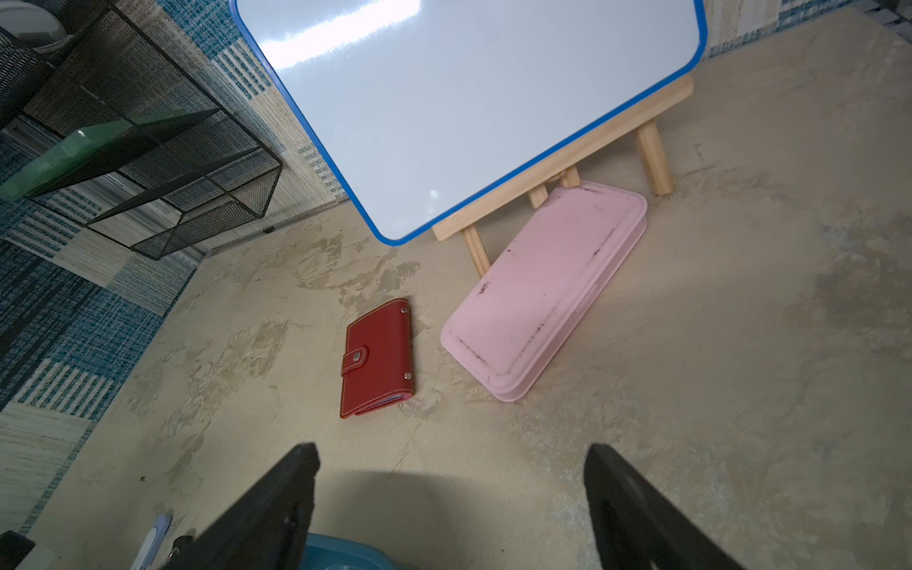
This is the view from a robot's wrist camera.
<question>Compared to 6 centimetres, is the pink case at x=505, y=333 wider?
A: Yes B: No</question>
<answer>A</answer>
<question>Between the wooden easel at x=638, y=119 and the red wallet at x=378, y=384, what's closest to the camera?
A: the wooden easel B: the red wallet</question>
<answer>A</answer>
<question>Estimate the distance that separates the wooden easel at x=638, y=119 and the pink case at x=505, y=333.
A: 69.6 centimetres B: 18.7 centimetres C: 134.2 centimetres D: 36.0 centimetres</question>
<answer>B</answer>
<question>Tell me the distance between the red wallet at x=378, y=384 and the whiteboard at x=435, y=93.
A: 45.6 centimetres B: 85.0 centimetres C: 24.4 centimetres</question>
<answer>C</answer>
